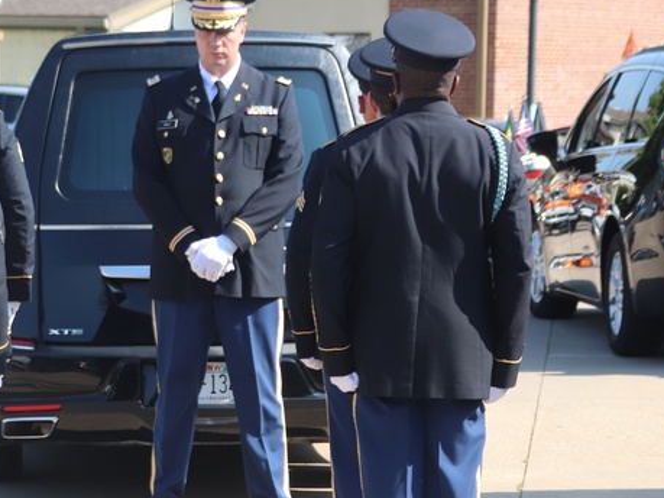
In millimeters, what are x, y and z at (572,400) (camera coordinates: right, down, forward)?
(1271, 801, 18732)

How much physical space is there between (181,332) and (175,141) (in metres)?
0.68

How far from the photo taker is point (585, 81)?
227 feet

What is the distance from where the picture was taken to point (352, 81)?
14.2 meters

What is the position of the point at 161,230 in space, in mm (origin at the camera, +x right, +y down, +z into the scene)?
(-603, -64, 12455)

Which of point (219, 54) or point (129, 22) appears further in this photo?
point (129, 22)

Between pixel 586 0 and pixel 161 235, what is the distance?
57352 mm

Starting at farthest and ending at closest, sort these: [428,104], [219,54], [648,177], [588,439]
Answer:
[648,177] → [588,439] → [219,54] → [428,104]

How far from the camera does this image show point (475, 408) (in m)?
9.68

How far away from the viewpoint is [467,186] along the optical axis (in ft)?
30.8

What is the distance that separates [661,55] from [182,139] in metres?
9.19

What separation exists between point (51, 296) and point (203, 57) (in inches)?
59.3

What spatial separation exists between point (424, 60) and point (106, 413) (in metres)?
4.19

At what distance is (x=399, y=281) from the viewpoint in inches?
374

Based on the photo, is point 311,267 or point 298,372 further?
point 298,372

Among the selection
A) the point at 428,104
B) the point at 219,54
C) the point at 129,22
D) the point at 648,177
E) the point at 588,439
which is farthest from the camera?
the point at 129,22

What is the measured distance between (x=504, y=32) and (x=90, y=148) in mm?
50631

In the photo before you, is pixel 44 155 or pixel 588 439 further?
pixel 588 439

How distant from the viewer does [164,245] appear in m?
12.5

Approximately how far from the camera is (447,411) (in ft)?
31.5

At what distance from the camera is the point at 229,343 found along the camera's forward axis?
12.5 m

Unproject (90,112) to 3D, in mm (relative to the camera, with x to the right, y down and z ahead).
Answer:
(-968, -548, 14127)

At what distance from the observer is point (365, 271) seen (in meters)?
9.62
